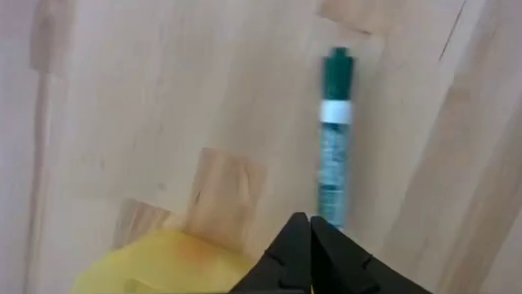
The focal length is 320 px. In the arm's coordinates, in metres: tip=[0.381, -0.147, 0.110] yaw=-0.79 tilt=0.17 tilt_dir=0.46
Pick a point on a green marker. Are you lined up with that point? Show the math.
Green marker: pixel (335, 141)
Where the gripper would land: (291, 175)
Gap right in the picture ≈ 0.024 m
Gap up in the picture ≈ 0.023 m
Picture right, in the arm's axes = (cos(yaw), sin(yaw)) = (cos(-0.79), sin(-0.79)) = (0.704, -0.710)
Picture up, in the arm's axes = (-sin(yaw), cos(yaw)) = (0.710, 0.704)
Move = gap right × picture right + gap up × picture up = 0.024 × (0.704, -0.710) + 0.023 × (0.710, 0.704) = (0.033, -0.001) m
Goal = tip + move = (0.381, -0.147) + (0.033, -0.001) = (0.414, -0.148) m
Length of the move = √(0.033² + (-0.001)²) = 0.033 m
Lined up (within 0.02 m)? 0.033 ≥ 0.02, so no
